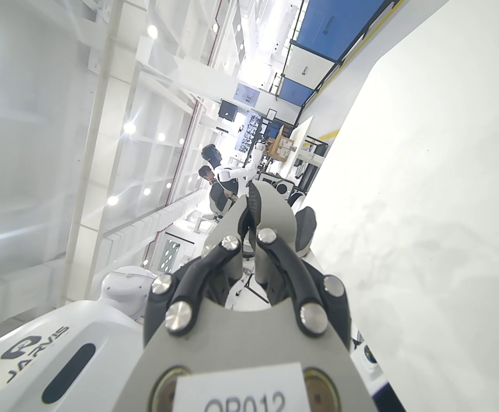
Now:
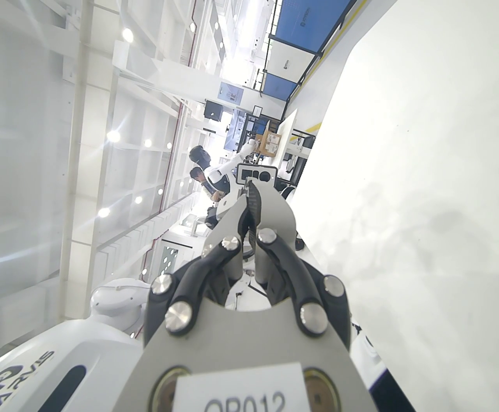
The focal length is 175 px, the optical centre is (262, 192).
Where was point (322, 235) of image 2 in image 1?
[330, 243]
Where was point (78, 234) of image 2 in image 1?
[86, 219]
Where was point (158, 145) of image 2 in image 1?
[171, 140]
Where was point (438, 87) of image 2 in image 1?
[460, 110]
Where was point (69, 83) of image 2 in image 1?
[93, 74]
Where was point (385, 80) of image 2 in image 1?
[406, 98]
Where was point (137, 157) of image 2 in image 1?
[149, 150]
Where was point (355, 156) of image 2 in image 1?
[369, 168]
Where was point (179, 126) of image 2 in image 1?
[193, 123]
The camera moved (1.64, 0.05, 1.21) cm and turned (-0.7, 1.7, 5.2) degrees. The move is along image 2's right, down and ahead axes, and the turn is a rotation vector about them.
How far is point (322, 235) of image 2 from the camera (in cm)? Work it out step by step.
Same point in image 1: (330, 243)
Lens distortion: small
Corrected for the turn = (330, 243) rotated by (0.7, -1.7, -5.2) degrees = (328, 234)
Parallax in x = 328 − 322 = 6 px, too small to triangulate
Estimated depth ≈ 39.6 cm
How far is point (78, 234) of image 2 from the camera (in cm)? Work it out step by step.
Same point in image 1: (86, 219)
Lens distortion: small
Corrected for the turn = (86, 219) rotated by (0.7, -1.7, -5.2) degrees = (79, 234)
Parallax in x = 79 − 78 = 1 px, too small to triangulate
Estimated depth ≈ 282.7 cm
